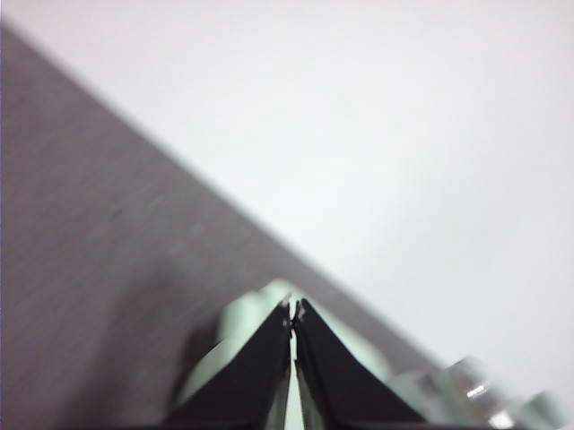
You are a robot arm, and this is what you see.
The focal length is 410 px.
<question>Of the surface at (x=552, y=365) and the surface at (x=281, y=367), which lies nearer to the camera?
1. the surface at (x=552, y=365)
2. the surface at (x=281, y=367)</question>
<answer>2.</answer>
<question>What distance separates the surface at (x=534, y=119) from the camera?
1. 81.2 in
2. 49.3 in
3. 29.9 in
4. 18.1 in</question>
<answer>3.</answer>
<question>Is the surface at (x=342, y=416) or the surface at (x=82, y=115) the nearer one?
1. the surface at (x=342, y=416)
2. the surface at (x=82, y=115)</question>
<answer>1.</answer>
<question>nearer the camera? the surface at (x=553, y=383) or the surface at (x=119, y=307)
1. the surface at (x=553, y=383)
2. the surface at (x=119, y=307)</question>
<answer>2.</answer>
<question>Could you work out the distance between the surface at (x=553, y=383) and the surface at (x=552, y=365)?
1. 2.8 in
2. 1.3 in
3. 6.0 in
4. 0.6 in</question>
<answer>1.</answer>
<question>dist the surface at (x=82, y=115) to the surface at (x=281, y=367)?
1. 43.1 in
2. 23.3 in
3. 12.6 in</question>
<answer>2.</answer>
